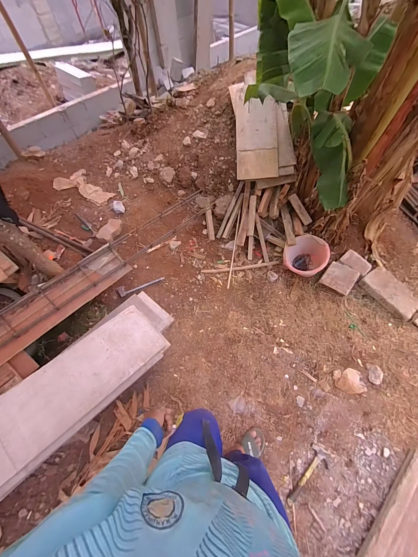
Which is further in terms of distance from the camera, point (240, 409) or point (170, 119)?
point (170, 119)

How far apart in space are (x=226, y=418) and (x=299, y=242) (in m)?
1.214

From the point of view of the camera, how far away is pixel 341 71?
2.856 feet

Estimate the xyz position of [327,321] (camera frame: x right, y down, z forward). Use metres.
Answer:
(0.806, 0.293, 1.606)

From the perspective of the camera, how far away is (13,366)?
1.116m

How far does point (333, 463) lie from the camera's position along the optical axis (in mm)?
1187

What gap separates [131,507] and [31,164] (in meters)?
2.849

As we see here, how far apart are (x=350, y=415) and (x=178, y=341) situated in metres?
1.070

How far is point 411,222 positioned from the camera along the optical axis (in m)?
1.939

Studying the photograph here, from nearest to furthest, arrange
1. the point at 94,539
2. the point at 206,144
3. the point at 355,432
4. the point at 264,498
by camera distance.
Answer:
1. the point at 94,539
2. the point at 264,498
3. the point at 355,432
4. the point at 206,144

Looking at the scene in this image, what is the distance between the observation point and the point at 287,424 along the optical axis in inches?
50.56

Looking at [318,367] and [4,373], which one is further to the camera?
[318,367]

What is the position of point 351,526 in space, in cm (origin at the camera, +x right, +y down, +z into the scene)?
(65.1, 113.0, 107.3)

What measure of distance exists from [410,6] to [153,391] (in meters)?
2.002

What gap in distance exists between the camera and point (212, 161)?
1995mm

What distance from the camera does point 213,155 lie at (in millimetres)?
1999

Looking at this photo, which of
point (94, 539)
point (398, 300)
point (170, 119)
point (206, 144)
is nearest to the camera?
point (94, 539)

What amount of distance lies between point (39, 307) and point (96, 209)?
1.019 meters

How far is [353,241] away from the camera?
1805 millimetres

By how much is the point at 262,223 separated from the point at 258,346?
0.961m

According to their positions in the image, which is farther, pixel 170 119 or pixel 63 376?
pixel 170 119

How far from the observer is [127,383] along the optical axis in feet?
4.002

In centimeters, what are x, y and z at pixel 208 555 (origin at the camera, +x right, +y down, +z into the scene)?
(0.0, 24.1, 20.5)
